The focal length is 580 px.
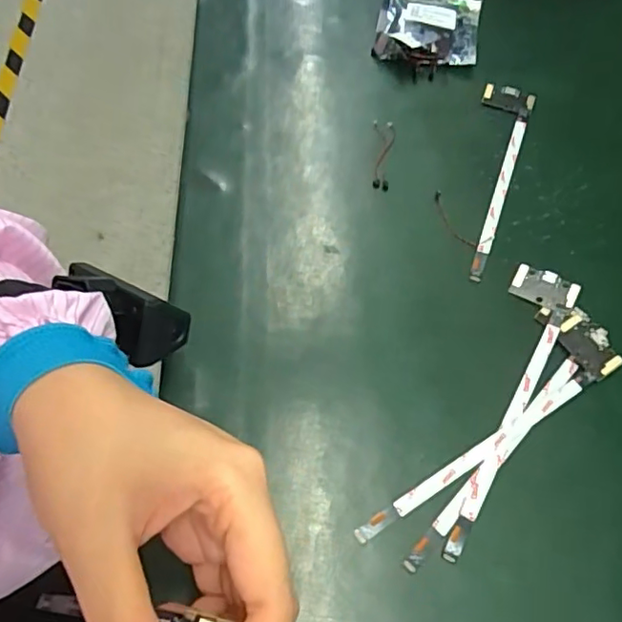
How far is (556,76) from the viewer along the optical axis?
0.45 meters

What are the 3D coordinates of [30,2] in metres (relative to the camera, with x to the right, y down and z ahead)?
(-0.764, -0.839, 1.583)

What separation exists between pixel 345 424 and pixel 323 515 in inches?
1.90

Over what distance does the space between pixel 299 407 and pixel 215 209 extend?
141 mm

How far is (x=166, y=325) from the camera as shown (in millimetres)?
275

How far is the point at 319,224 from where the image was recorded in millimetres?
367

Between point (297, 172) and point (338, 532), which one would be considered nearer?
point (338, 532)

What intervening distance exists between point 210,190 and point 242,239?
0.04m

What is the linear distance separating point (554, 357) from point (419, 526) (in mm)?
124

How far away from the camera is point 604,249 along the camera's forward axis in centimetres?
36.9

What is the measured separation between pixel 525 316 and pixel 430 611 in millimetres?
170

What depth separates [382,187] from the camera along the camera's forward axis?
0.39 meters

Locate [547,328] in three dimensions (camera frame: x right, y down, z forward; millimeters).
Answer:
(135, 10, 334)

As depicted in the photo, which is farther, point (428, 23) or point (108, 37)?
point (108, 37)

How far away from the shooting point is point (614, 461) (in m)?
0.30

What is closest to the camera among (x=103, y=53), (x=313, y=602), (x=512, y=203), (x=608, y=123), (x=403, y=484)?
(x=313, y=602)

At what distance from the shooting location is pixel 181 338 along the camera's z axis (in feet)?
0.93

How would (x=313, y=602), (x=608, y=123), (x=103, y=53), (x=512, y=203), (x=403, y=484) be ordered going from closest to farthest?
(x=313, y=602)
(x=403, y=484)
(x=512, y=203)
(x=608, y=123)
(x=103, y=53)

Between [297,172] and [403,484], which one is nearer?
[403,484]

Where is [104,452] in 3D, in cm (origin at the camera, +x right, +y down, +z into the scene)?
(-6.5, 4.5, 18.3)

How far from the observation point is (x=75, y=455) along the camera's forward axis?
7.20 inches

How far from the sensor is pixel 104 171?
1.32 meters

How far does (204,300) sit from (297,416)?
8.8 cm
